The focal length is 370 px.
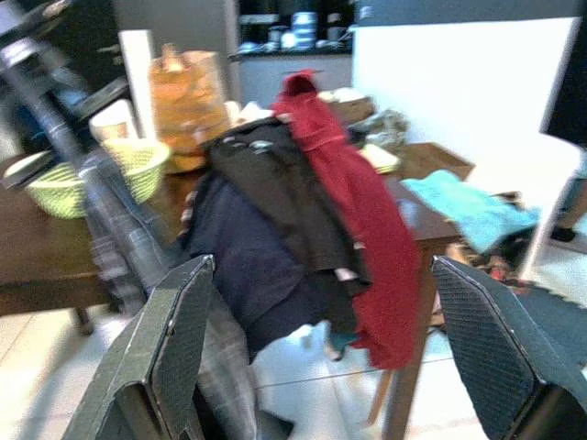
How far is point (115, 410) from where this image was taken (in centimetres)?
6.4

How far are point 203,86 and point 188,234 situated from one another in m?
0.405

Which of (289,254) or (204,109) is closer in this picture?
(289,254)

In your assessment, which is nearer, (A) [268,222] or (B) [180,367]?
(B) [180,367]

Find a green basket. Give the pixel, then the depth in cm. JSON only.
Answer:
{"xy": [60, 193], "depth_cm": 69.2}

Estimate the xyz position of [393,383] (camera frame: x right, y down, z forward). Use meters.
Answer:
(0.216, 0.361, 0.789)

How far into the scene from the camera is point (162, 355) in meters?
0.073

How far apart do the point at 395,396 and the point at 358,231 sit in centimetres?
45.3

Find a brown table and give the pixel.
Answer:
(418, 211)

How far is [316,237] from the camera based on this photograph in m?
0.515

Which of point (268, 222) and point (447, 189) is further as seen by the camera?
point (447, 189)

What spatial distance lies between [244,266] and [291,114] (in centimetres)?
26.0

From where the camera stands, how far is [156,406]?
7.0 cm

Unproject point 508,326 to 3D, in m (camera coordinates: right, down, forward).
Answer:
(0.044, 0.023, 0.076)

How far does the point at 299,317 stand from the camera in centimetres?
52.1

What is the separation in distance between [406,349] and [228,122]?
0.637m

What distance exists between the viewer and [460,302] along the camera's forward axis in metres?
0.094

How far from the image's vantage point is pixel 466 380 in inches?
3.66

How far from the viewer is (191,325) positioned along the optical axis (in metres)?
0.087
